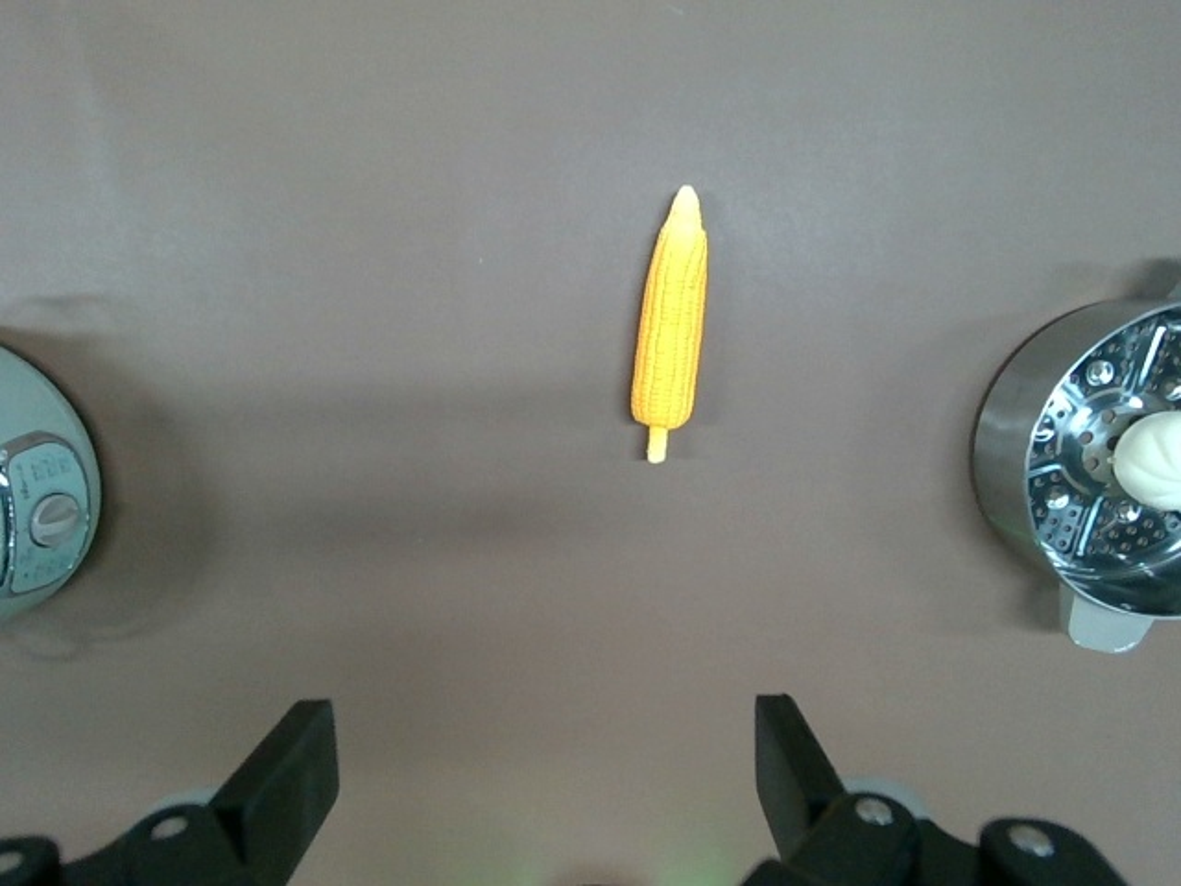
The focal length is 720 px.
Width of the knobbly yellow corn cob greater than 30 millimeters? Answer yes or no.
yes

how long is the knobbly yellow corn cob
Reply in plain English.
215 millimeters end to end.

